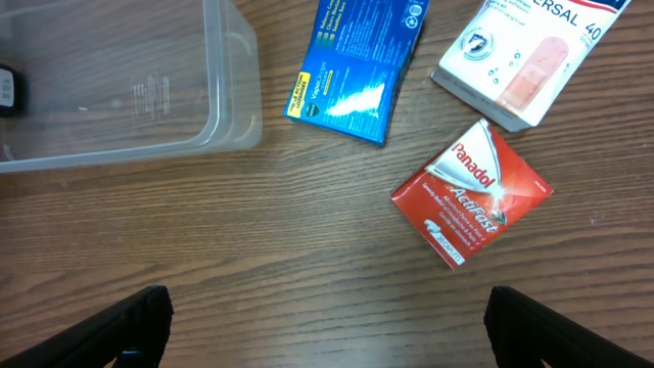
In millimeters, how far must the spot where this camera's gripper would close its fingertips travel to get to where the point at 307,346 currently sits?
224

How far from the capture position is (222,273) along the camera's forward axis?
0.305m

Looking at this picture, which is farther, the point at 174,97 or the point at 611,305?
the point at 174,97

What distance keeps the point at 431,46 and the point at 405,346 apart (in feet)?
0.809

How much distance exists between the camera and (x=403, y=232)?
27.3 cm

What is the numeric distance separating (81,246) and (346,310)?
10.85 inches

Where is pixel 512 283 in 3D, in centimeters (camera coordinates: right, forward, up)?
(14.7, 25.7, -7.9)

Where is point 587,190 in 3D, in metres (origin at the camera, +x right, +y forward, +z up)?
(0.198, 0.246, -0.006)

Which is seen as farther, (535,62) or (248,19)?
(248,19)

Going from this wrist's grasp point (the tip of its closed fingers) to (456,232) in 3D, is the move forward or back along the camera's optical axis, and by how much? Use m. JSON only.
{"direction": "forward", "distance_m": 0.143}

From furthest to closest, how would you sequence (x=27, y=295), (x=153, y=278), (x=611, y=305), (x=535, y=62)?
(x=27, y=295) > (x=153, y=278) > (x=611, y=305) > (x=535, y=62)

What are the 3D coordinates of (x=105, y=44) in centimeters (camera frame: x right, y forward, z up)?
(-21.8, 32.7, 13.8)

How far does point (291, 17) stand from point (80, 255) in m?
0.314

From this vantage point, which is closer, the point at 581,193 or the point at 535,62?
the point at 535,62

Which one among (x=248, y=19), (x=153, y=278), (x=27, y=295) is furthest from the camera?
(x=27, y=295)

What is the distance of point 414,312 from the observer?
0.272 metres

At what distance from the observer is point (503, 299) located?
8.6 cm

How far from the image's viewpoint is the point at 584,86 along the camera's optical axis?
246 mm

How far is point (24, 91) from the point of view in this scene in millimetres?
347

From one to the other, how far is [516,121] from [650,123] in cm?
10.2

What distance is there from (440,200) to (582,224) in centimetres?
11.2

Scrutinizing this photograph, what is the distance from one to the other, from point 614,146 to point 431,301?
0.179 meters

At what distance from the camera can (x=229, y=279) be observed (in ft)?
0.996

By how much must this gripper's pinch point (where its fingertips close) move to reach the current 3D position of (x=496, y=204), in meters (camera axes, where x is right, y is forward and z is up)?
(0.121, 0.136, 0.019)

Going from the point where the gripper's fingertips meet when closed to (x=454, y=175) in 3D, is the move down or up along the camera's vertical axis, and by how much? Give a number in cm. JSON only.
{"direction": "up", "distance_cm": 4.0}

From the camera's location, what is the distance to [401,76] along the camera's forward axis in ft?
0.838

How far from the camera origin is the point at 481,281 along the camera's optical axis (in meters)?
0.262
